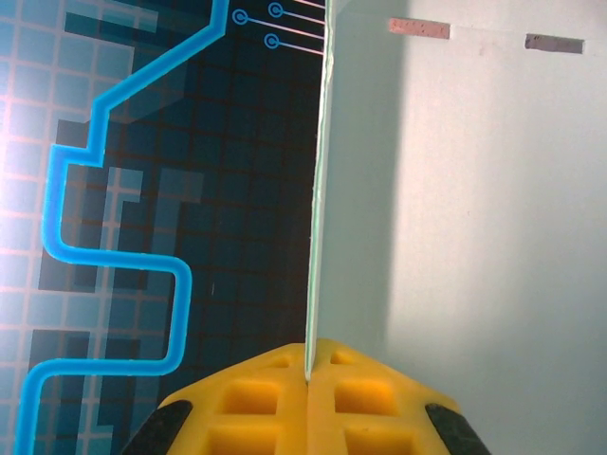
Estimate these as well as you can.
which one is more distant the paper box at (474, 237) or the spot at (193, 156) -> the spot at (193, 156)
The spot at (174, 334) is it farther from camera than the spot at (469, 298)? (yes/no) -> yes
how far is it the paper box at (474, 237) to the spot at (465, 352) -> roughly 0.039 m
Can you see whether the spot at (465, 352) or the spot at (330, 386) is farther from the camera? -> the spot at (465, 352)
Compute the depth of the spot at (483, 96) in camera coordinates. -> roughly 0.133 m
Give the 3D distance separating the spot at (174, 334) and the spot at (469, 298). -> roughly 0.359 m
